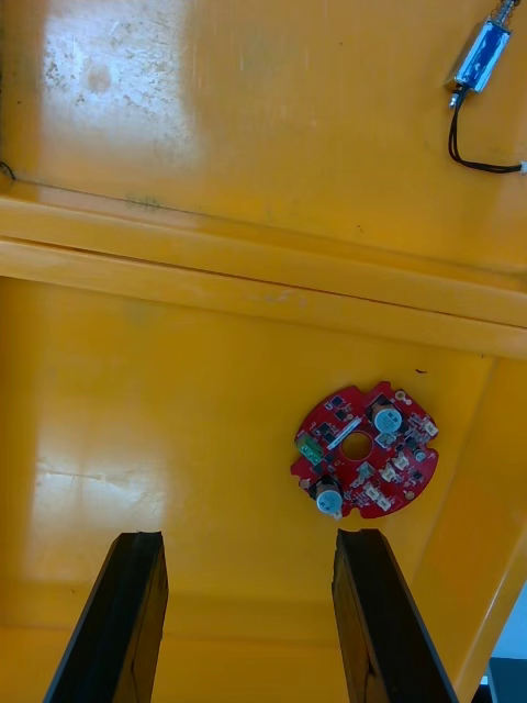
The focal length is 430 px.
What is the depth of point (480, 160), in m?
0.235
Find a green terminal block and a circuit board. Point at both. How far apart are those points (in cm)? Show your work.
Green terminal block: pixel (312, 450), depth: about 26.2 cm
Circuit board: pixel (400, 459), depth: about 27.4 cm
Difference across the image: about 5.8 cm
Depth difference = 27.4 - 26.2 = 1.2 cm
Total distance = sqrt(difference across the image^2 + depth difference^2) = sqrt(5.8^2 + 1.2^2) = 5.9 cm
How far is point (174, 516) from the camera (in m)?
0.293
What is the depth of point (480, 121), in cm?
22.8
